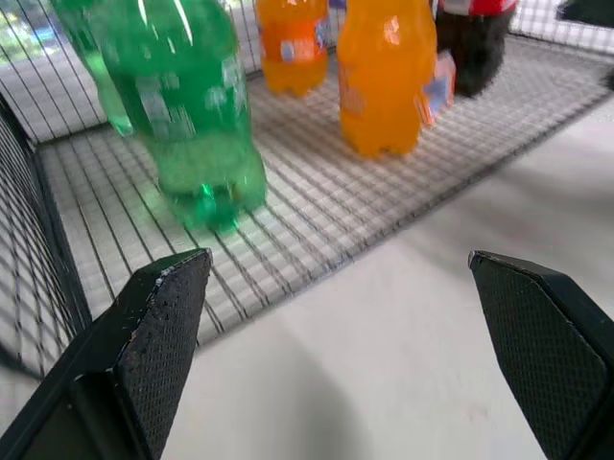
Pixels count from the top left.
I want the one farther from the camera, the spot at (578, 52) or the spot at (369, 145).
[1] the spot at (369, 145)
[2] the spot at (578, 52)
[2]

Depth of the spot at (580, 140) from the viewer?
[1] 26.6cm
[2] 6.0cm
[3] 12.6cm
[1]

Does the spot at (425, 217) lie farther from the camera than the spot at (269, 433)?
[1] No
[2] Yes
[2]

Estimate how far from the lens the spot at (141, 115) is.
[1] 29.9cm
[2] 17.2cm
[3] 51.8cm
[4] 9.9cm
[2]

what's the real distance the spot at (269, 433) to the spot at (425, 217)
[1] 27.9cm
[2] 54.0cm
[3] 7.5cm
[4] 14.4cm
[4]

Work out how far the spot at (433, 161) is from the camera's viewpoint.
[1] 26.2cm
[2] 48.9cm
[1]

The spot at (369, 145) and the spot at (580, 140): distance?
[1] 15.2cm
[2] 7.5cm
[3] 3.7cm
[1]

